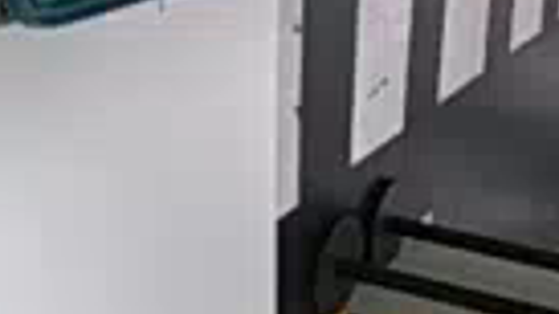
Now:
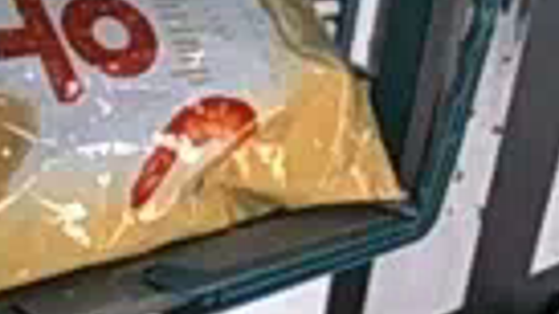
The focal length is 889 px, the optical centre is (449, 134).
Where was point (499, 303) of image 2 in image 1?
[330, 197]
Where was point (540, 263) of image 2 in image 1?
[357, 153]
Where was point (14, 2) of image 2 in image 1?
out of view
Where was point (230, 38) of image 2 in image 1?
out of view
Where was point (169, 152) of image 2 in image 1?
out of view
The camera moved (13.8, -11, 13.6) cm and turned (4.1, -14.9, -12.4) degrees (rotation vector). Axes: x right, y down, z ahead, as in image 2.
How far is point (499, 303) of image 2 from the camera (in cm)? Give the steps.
In image 1: (330, 197)
Lens distortion: small
Corrected for the turn = (330, 197) rotated by (-4.1, 14.9, 12.4) degrees = (543, 259)
Disparity in x = 543 − 499 = 44 px
Pixels from centre = 543 − 449 = 94 px
Depth = (focal length × move right − pixels from centre × move ahead) ÷ disparity = (889 × 13.8 − 94 × 13.6) ÷ 44 = (12268.2 − 1278.4) ÷ 44 = 10989.8 ÷ 44 = 249.8 cm
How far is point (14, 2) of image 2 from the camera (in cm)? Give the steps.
In image 1: out of view, so can't triangulate
Depth by eye ≈ 24.3 cm
